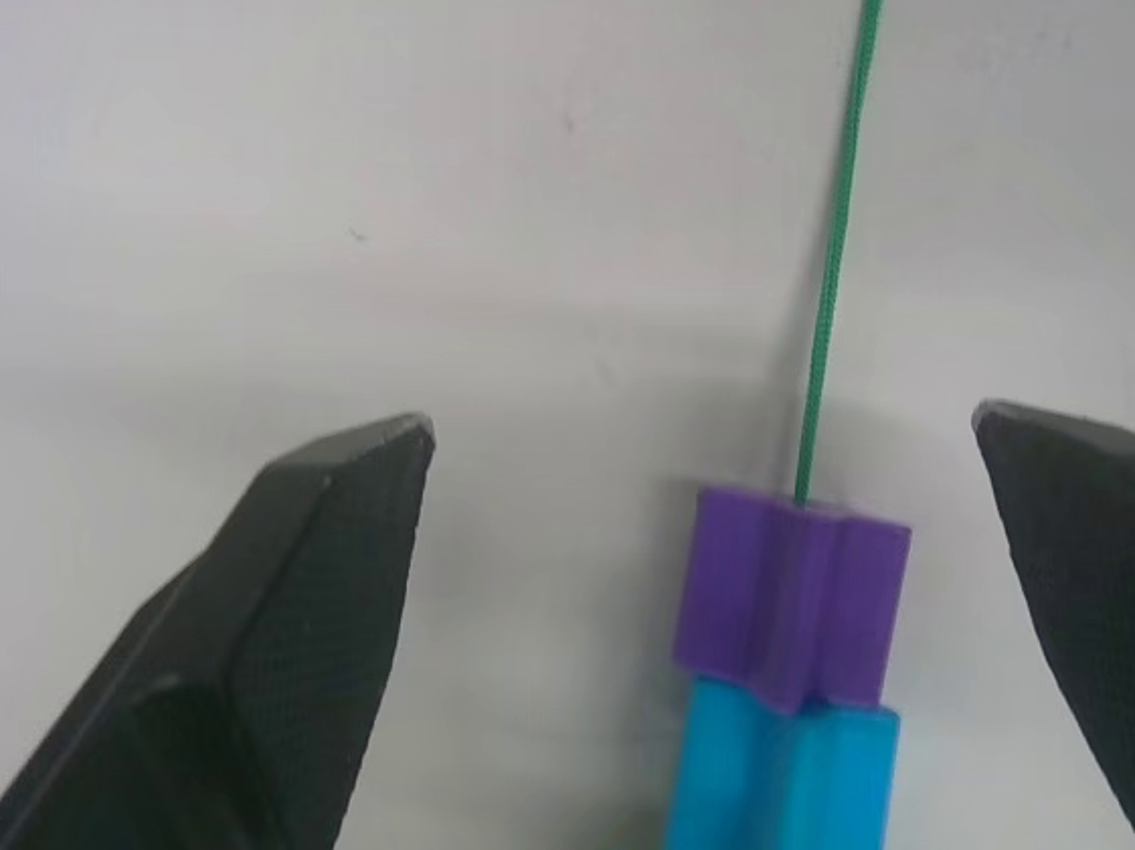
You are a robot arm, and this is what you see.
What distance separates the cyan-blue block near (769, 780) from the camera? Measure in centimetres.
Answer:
11.1 centimetres.
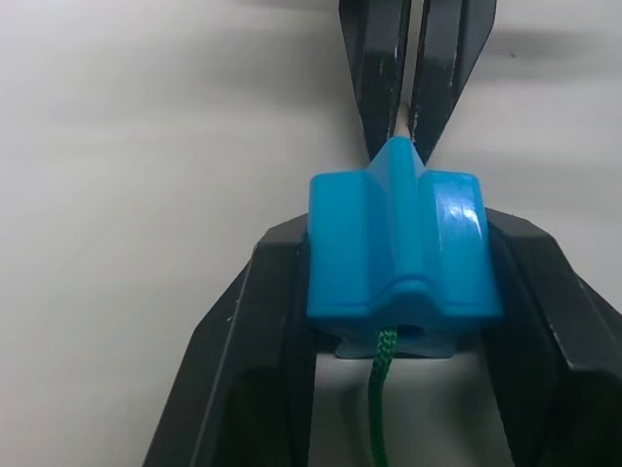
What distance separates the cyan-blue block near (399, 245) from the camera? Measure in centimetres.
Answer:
7.0 centimetres.
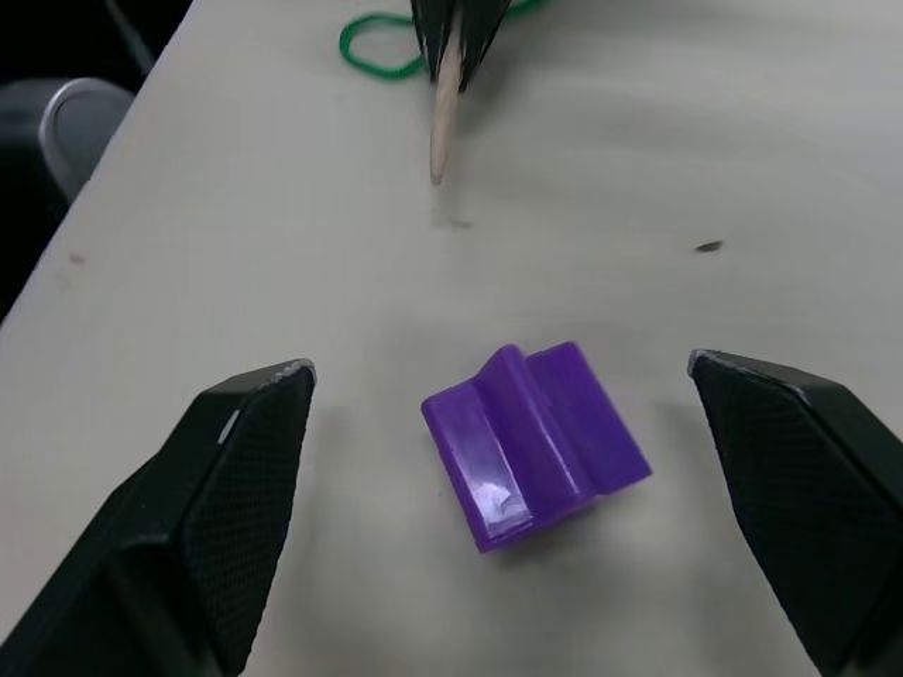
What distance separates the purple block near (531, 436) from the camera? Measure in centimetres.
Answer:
9.3 centimetres.
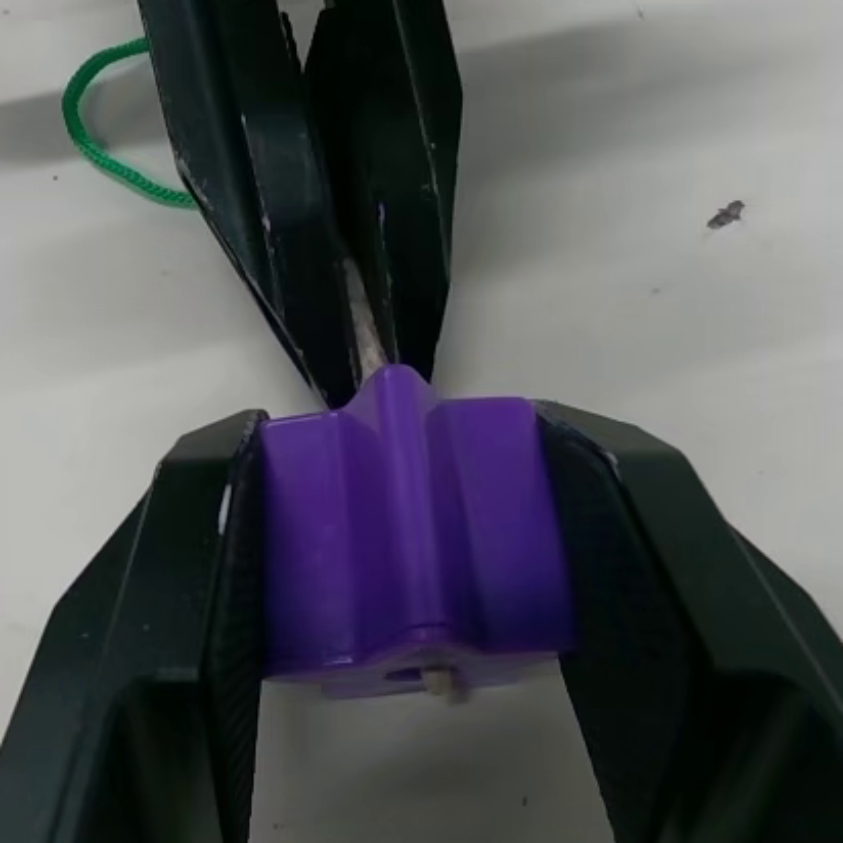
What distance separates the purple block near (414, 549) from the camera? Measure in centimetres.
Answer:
7.4 centimetres.
